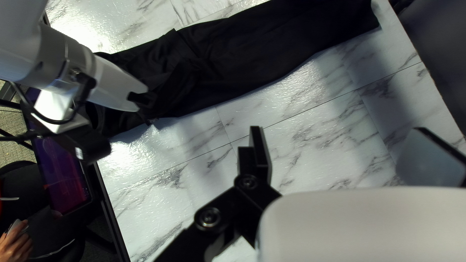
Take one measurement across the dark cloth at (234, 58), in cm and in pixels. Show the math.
True size ≈ 18.7 cm
Edges: (222, 19), (245, 93)
Size in pixels = √((245 − 222)² + (93 − 19)²) = 77 px
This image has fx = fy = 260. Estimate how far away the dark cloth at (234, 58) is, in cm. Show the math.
Distance = focal length × true size ÷ size in pixels = 260 × 18.7 ÷ 77 = 63.1 cm
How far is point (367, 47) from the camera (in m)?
0.579
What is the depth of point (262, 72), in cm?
58.1
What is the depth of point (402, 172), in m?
0.148
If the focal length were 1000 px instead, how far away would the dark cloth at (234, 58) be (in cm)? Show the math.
Distance = focal length × true size ÷ size in pixels = 1000 × 18.7 ÷ 77 = 242.9 cm
